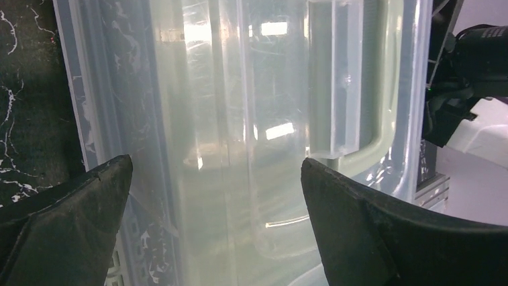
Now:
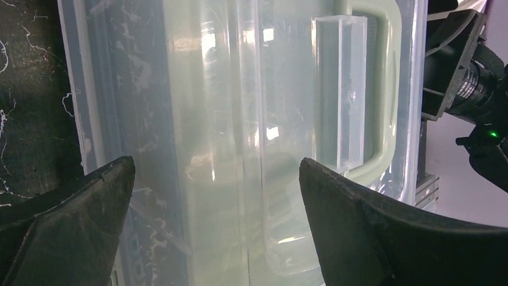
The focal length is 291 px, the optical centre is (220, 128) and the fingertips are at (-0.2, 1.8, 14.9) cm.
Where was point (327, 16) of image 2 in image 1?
out of view
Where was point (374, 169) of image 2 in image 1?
[372, 154]
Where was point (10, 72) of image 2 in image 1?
[18, 53]
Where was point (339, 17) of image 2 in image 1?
out of view
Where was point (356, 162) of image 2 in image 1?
[351, 147]
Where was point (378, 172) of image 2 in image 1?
[377, 157]
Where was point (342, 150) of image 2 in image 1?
[336, 135]
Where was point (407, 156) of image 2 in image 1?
[407, 141]
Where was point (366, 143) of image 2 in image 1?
[363, 128]
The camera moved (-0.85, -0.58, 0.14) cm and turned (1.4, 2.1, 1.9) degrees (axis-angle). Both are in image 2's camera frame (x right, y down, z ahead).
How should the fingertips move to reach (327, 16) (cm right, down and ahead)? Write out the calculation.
Same point in image 1: out of view, so can't triangulate
Depth by eye ≈ 15.3 cm
Right of the camera = (x - centre x) * depth / focal length = (327 - 220) * 15.3 / 291 = 5.6 cm
Down from the camera = (y - centre y) * depth / focal length = (16 - 128) * 15.3 / 291 = -5.9 cm
Offset = (right, down, depth) - fingertips = (5.6, -5.9, 15.3) - (-0.2, 1.8, 14.9) = (5.8, -7.7, 0.4) cm
Between the fingers? no
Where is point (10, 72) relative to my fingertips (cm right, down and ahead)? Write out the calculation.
Same point in image 1: (18, 53)
Lens distortion: small
With the camera's turn undone = (18, 53) rotated by (-1.4, -2.1, -1.9) degrees = (1, 66)
Parallax in x = 1 - 10 = -9 px, too small to triangulate
Depth by eye ≈ 24.2 cm
Right of the camera ≈ -17.7 cm
Down from the camera ≈ -4.7 cm
Offset = (right, down, depth) - fingertips = (-17.7, -4.7, 24.2) - (-0.2, 1.8, 14.9) = (-17.5, -6.5, 9.3) cm
Between the fingers? no
